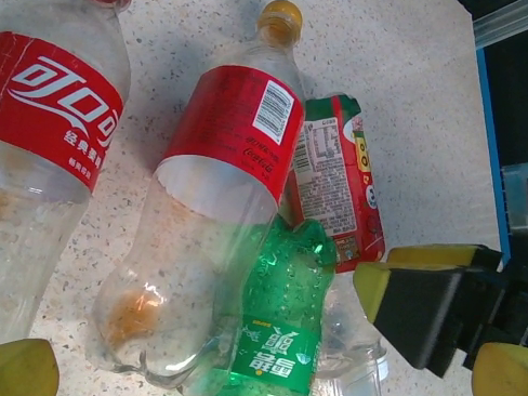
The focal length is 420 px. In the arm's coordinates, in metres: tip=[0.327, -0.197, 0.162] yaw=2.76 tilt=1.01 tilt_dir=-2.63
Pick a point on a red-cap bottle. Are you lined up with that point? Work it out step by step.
Red-cap bottle: at (21, 114)
Going straight down, the gripper lands at: (42, 337)
Gap right in the image ≈ -0.036 m
Gap up in the image ≈ 0.081 m
Image right, in the arm's axes = (cos(yaw), sin(yaw)) = (cos(2.76), sin(2.76)) = (-0.928, 0.372)
Image up, in the arm's axes = (-sin(yaw), cos(yaw)) = (-0.372, -0.928)
Move = gap right × image right + gap up × image up = -0.036 × (-0.928, 0.372) + 0.081 × (-0.372, -0.928) = (0.003, -0.089) m
Goal = tip + move = (0.327, -0.197) + (0.003, -0.089) = (0.330, -0.286) m
Length of the move = √(0.003² + (-0.089)²) = 0.089 m
Lined up (within 0.02 m)? 0.089 ≥ 0.02, so no
